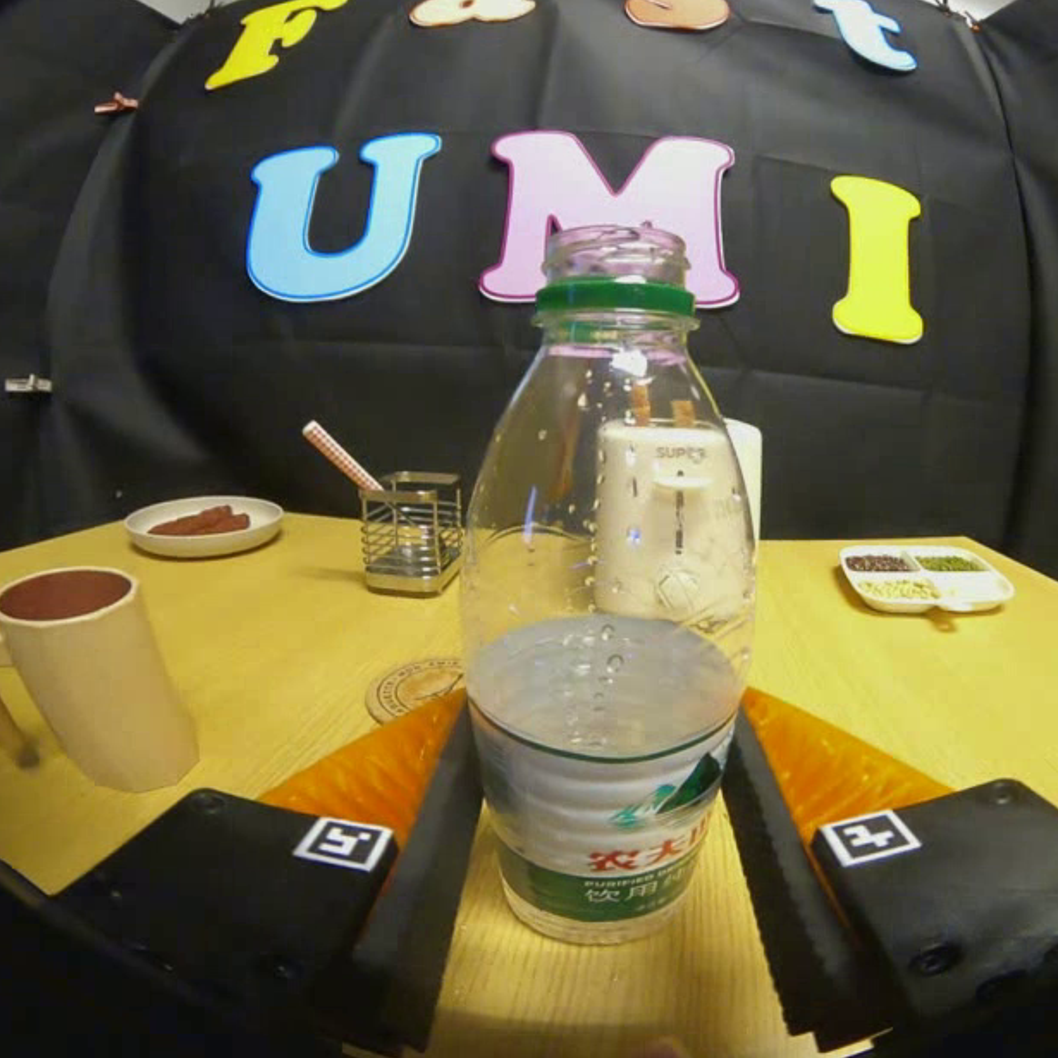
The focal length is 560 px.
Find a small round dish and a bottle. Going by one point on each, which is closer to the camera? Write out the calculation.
Small round dish: at (219, 542), depth ~ 48.5 cm
Bottle: at (609, 582), depth ~ 9.8 cm
Compare the depths: 9.8 < 48.5
Closer: bottle
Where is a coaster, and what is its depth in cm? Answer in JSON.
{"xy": [425, 676], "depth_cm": 30.0}
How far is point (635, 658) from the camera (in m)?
0.098
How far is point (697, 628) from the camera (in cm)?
10.1
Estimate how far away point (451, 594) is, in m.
0.452
